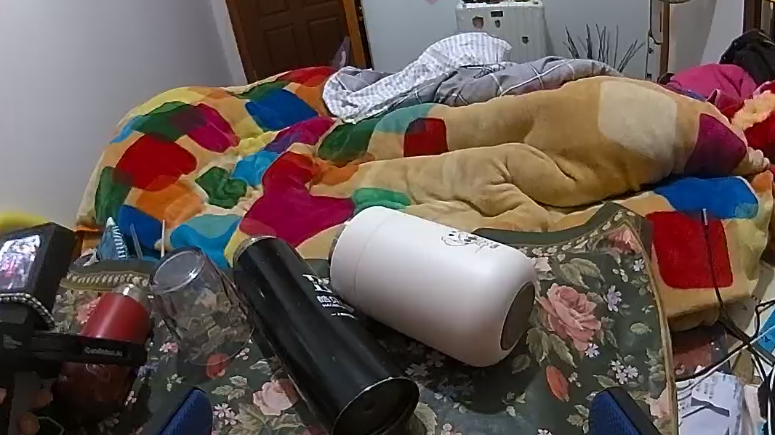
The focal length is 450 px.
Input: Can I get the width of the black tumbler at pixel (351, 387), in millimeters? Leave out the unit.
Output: 59
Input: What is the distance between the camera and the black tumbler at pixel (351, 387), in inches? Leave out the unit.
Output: 9.8
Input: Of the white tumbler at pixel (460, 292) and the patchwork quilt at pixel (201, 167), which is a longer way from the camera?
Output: patchwork quilt
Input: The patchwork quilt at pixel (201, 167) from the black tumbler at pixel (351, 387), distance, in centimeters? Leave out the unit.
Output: 73.0
